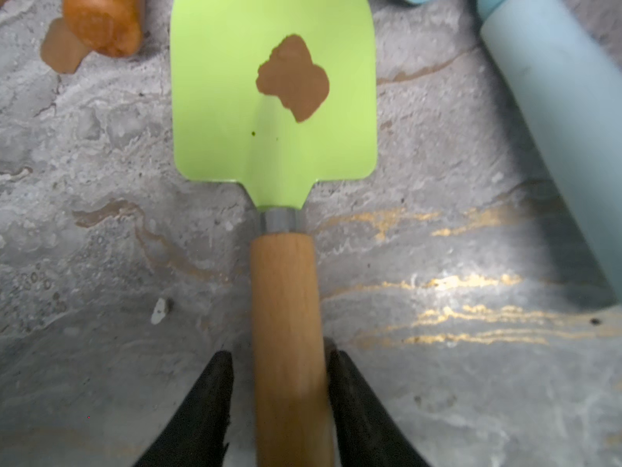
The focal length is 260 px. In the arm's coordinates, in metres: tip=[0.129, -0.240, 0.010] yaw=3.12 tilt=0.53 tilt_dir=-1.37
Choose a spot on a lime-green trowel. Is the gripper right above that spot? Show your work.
Lime-green trowel: at (222, 100)
Where the gripper would land: (283, 369)
Gap right in the picture ≈ -0.022 m
Gap up in the picture ≈ 0.094 m
Picture right, in the arm's axes = (cos(yaw), sin(yaw)) = (cos(3.12), sin(3.12)) = (-1.000, 0.022)
Picture up, in the arm's axes = (-sin(yaw), cos(yaw)) = (-0.022, -1.000)
Move = gap right · picture right + gap up · picture up = -0.022 · (-1.000, 0.022) + 0.094 · (-0.022, -1.000) = (0.020, -0.094) m
Target = tip + move = (0.129, -0.240) + (0.020, -0.094) = (0.149, -0.334) m
Length of the move = √(0.020² + (-0.094)²) = 0.096 m
Lined up (within 0.02 m)? 0.096 ≥ 0.02, so no
